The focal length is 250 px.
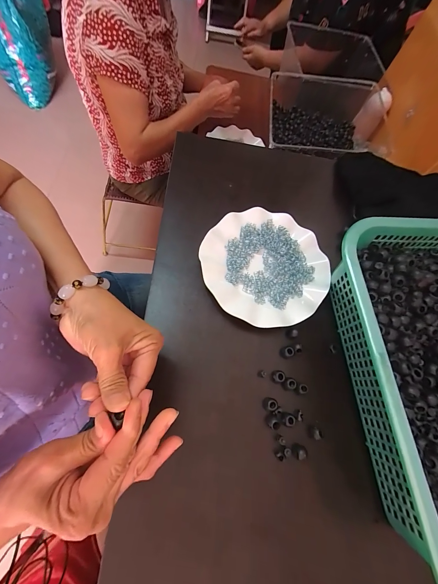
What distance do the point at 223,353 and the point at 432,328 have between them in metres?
0.251

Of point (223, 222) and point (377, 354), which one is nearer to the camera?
point (377, 354)

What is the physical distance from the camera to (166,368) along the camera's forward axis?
31.5cm

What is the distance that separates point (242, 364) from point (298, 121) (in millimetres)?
758

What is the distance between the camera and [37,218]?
27.7cm

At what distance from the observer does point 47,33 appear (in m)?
1.172

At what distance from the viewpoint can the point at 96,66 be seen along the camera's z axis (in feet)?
1.635

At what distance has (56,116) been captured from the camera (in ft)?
4.885

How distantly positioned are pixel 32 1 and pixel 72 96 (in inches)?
14.12

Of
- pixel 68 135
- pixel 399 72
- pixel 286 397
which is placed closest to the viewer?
pixel 286 397

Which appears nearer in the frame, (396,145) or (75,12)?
(75,12)

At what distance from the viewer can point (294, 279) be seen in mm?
361

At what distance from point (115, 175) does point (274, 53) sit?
2.747 feet

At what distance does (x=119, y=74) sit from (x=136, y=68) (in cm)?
3.9

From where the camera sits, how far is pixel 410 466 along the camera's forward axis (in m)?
0.232

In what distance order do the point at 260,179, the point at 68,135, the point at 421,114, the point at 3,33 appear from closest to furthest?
the point at 260,179, the point at 421,114, the point at 3,33, the point at 68,135

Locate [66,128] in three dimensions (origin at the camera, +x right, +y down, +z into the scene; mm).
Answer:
(-945, -1009, 1520)

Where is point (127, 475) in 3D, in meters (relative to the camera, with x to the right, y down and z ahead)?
(-0.074, 0.148, 0.197)

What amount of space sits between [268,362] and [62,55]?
1.921m

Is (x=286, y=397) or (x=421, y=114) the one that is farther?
(x=421, y=114)

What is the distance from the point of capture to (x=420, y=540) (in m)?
0.227

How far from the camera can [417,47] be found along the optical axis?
0.848 meters

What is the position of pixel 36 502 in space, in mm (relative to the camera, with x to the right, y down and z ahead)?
(-130, 150, 172)
